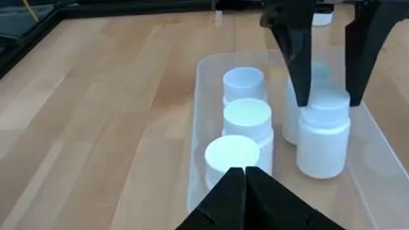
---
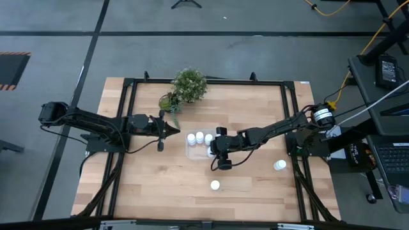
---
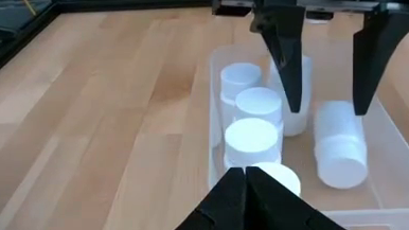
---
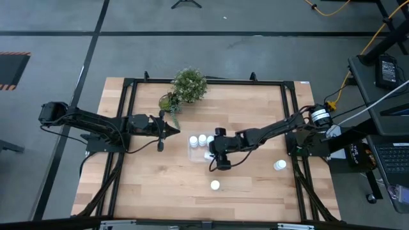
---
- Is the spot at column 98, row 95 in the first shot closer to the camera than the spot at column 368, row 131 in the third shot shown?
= No
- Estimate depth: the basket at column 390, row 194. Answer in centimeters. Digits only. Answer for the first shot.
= 27.6
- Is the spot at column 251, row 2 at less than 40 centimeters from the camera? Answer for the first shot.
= Yes
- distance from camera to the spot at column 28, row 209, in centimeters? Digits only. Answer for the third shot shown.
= 28.6
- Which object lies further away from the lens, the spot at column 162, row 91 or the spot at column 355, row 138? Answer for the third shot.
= spot at column 162, row 91
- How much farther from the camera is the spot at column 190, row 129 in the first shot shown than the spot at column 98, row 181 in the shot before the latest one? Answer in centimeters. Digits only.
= 5.9
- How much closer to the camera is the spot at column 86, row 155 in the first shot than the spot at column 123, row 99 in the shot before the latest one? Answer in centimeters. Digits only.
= 6.8
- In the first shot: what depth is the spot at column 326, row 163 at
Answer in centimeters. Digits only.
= 28.3
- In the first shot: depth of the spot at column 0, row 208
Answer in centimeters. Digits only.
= 29.7
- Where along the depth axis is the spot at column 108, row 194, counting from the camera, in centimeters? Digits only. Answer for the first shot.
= 30.0
